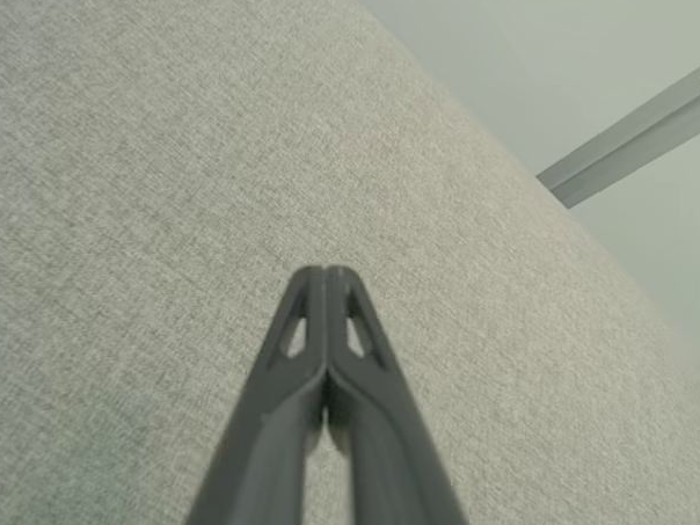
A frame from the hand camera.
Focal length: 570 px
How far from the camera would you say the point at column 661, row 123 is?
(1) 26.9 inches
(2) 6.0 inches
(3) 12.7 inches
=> 1
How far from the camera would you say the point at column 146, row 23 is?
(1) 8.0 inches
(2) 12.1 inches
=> 1
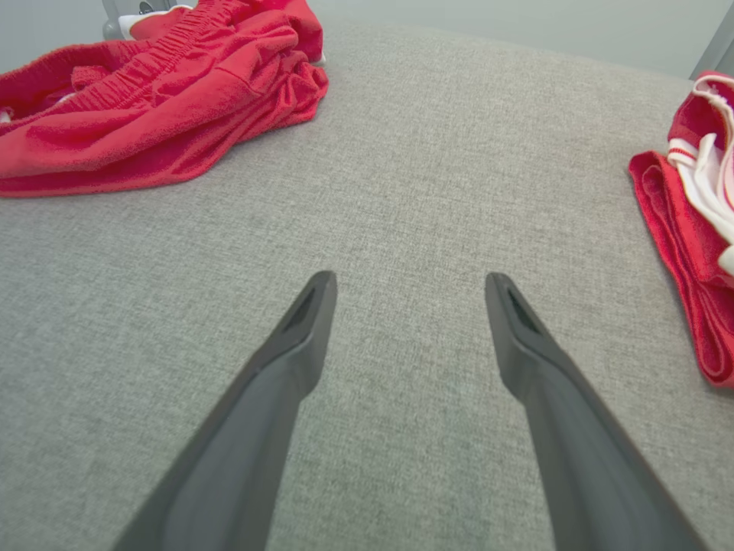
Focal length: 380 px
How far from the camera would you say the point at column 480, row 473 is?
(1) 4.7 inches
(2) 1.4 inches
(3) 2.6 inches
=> 1
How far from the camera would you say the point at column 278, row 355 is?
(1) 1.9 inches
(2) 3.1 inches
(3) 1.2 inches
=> 2
